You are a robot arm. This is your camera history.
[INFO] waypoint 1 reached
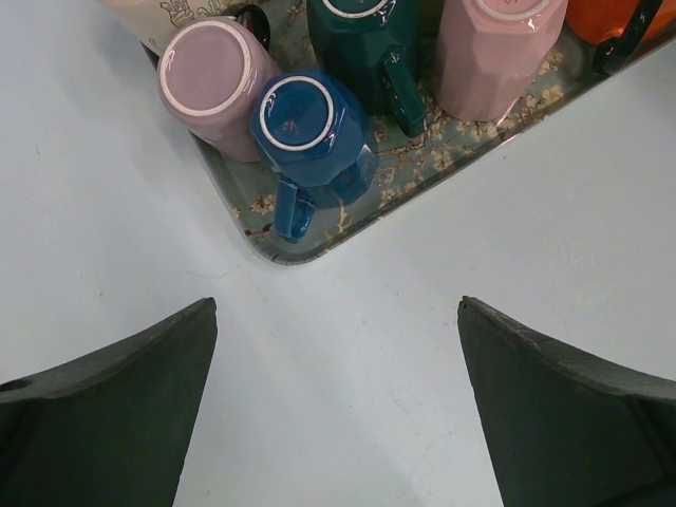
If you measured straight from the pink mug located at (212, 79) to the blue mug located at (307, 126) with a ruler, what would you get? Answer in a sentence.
That's roughly 0.095m.
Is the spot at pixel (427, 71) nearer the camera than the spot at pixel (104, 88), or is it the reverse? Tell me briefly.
the spot at pixel (427, 71)
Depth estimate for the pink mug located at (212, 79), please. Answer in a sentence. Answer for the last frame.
Its depth is about 0.293m.
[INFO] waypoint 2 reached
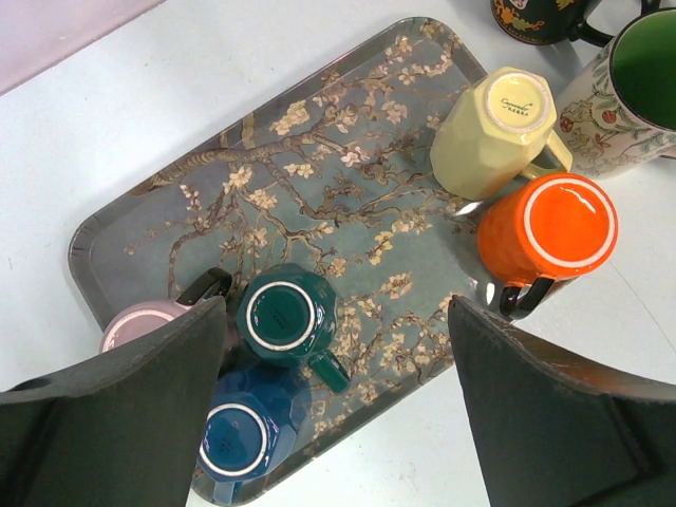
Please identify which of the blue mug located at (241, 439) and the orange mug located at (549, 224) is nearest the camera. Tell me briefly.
The blue mug, it seems.
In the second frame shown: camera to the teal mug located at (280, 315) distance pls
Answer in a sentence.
The teal mug located at (280, 315) sits about 0.284m away.
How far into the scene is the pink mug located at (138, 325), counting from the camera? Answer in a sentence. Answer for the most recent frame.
That's 0.311m.
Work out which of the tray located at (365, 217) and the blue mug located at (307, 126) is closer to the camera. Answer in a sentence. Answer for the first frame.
It looks like the blue mug is nearer.
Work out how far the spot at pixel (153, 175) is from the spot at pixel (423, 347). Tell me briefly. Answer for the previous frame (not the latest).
About 0.298m.
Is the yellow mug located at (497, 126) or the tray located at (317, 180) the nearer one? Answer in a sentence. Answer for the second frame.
The closer one is the yellow mug.
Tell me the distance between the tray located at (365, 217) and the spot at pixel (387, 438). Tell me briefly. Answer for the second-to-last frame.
0.187m
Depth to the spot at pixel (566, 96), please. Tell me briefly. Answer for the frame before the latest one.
Looks like 0.334m.
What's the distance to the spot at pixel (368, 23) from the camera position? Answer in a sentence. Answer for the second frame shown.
The spot at pixel (368, 23) sits about 0.437m away.
